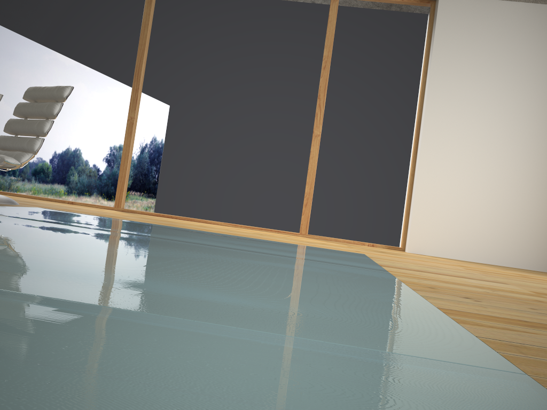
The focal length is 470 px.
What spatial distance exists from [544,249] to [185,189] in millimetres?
3394

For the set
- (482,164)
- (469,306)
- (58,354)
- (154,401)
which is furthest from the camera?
(482,164)

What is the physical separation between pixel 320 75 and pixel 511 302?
11.0ft

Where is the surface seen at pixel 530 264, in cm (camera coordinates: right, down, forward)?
(231, 66, 427)

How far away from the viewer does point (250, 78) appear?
4737mm

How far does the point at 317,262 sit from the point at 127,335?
1.59 m

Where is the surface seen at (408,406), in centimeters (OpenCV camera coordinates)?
(16, 26, 57)

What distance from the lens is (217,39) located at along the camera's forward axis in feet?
15.7

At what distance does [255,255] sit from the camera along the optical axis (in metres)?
2.12

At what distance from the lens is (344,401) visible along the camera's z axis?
0.55 meters

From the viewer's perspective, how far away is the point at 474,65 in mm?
4406

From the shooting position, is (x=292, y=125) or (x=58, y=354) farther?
(x=292, y=125)

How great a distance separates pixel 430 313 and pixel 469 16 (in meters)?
4.01

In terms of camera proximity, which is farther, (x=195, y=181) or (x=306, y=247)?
(x=195, y=181)

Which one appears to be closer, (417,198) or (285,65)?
(417,198)

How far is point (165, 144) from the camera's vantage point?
188 inches

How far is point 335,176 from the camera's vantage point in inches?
182

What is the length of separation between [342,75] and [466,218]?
180 centimetres

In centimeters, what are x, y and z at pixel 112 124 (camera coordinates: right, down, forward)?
(-164, -68, 483)

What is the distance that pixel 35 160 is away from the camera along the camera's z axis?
488cm

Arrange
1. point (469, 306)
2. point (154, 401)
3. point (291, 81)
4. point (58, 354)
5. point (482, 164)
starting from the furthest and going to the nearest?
point (291, 81)
point (482, 164)
point (469, 306)
point (58, 354)
point (154, 401)

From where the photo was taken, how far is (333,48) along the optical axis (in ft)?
15.4

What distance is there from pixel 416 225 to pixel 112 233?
2974 mm
